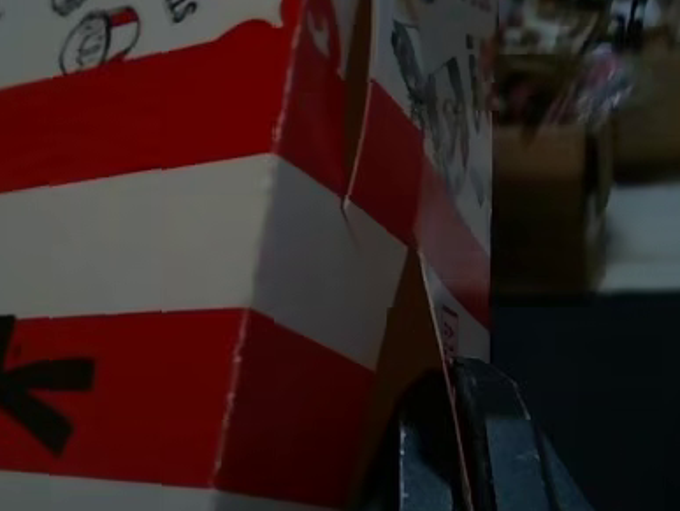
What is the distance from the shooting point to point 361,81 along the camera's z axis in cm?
9.7

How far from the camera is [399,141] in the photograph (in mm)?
104

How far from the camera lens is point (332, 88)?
0.297ft

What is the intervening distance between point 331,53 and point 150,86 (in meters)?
0.023

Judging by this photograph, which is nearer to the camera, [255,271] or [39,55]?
[255,271]

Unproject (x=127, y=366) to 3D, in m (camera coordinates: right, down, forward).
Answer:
(-0.023, 0.012, 0.078)

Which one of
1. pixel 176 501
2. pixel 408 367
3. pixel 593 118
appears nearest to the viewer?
pixel 176 501

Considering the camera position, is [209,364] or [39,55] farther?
[39,55]

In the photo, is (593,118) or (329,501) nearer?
(329,501)

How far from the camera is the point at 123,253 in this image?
84 millimetres

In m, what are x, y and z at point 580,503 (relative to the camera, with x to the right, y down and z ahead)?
(0.025, 0.026, 0.072)

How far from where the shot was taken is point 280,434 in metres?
0.074

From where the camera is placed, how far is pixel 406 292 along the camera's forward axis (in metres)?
0.098

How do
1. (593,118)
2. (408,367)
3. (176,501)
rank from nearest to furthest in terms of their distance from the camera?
(176,501) → (408,367) → (593,118)

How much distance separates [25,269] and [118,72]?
0.028 m

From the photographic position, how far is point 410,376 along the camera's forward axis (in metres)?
0.094

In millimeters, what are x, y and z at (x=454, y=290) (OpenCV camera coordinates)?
(19, 6, 120)

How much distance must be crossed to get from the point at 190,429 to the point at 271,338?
12mm

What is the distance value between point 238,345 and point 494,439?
0.031 metres

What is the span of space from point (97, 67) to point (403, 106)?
0.142 ft

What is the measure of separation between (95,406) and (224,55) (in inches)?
1.73

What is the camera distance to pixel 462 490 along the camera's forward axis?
0.076m

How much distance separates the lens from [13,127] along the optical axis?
104 mm
